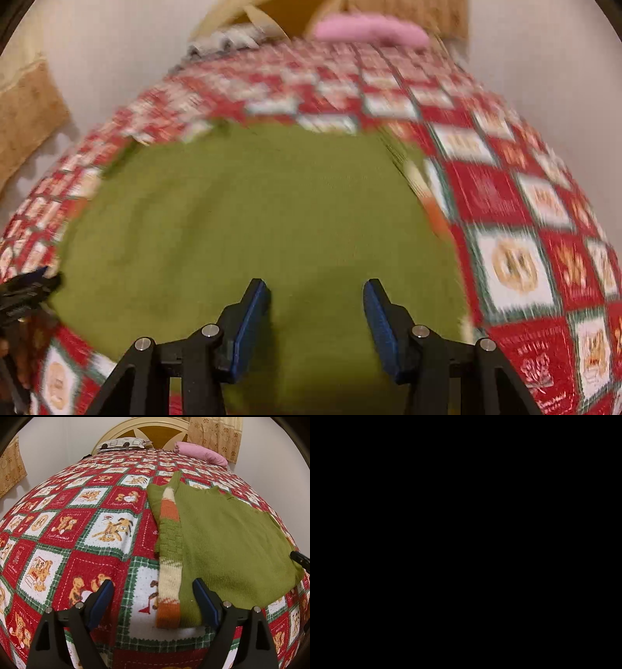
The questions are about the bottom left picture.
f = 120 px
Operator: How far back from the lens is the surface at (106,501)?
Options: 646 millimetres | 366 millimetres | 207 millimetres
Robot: 207 millimetres
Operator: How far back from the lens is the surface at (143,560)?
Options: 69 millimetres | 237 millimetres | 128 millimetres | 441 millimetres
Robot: 128 millimetres
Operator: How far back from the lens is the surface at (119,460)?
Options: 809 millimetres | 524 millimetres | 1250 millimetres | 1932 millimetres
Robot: 524 millimetres
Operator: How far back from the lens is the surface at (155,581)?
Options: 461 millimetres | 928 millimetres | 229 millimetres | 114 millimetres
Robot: 114 millimetres
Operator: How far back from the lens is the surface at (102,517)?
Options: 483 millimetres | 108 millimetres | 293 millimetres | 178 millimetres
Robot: 178 millimetres
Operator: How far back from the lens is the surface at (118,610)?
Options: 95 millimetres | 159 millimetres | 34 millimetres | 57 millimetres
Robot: 95 millimetres
